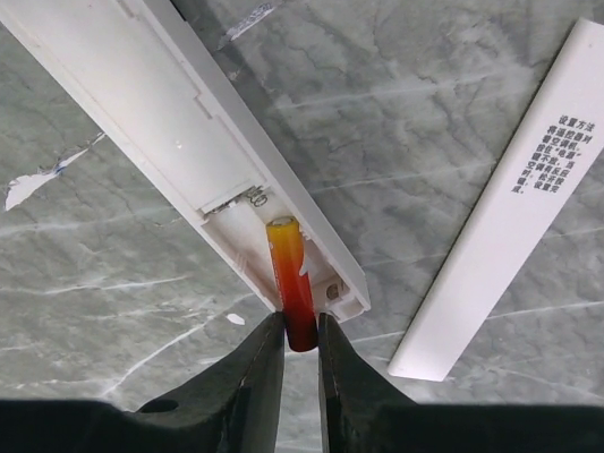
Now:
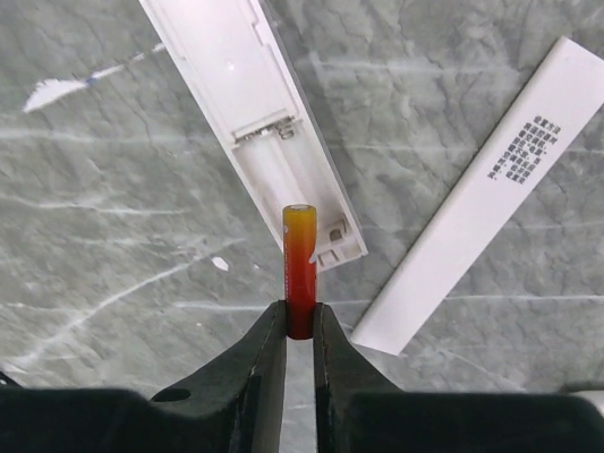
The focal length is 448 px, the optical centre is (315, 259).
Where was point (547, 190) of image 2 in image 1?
[590, 191]
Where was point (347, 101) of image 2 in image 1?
[333, 139]
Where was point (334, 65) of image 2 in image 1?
[310, 104]
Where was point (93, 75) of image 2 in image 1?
[61, 164]
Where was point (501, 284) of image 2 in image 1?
[549, 296]
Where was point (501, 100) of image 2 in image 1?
[515, 104]
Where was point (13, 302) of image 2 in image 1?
[47, 380]
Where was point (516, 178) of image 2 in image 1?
[547, 187]
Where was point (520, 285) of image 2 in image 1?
[572, 294]
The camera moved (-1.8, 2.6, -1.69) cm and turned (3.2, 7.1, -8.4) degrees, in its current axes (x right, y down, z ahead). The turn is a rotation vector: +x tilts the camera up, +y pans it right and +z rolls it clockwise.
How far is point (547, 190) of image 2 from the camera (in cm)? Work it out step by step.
In image 1: (590, 191)
Lens distortion: small
Without the rotation = (590, 191) rotated by (-3.2, -7.1, 8.4) degrees = (522, 254)
Parallax in y = 254 - 190 = 64 px
Pixels from centre = 254 - 259 = -5 px
Depth = (focal length × move down - pixels from centre × move ahead) / parallax = (448 × 2.6 - (-5) × (-1.69)) / 64 = (1164.8 - 8.45) / 64 = 1156.35 / 64 = 18.1 cm
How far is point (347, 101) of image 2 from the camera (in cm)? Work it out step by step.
In image 1: (333, 139)
Lens distortion: small
Without the rotation = (333, 139) rotated by (-3.2, -7.1, 8.4) degrees = (293, 165)
Parallax in y = 165 - 101 = 64 px
Pixels from centre = 165 - 259 = -94 px
Depth = (focal length × move down - pixels from centre × move ahead) / parallax = (448 × 2.6 - (-94) × (-1.69)) / 64 = (1164.8 - 158.86) / 64 = 1005.94 / 64 = 15.7 cm
